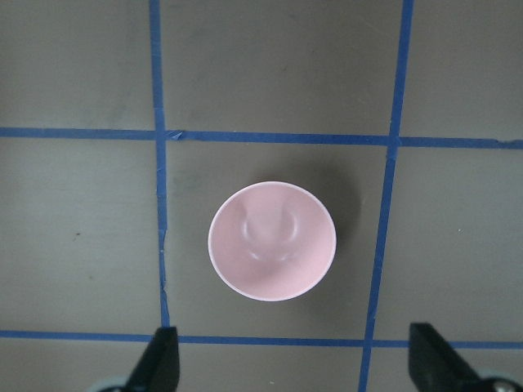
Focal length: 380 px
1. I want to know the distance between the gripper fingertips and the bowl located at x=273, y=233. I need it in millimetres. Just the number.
245
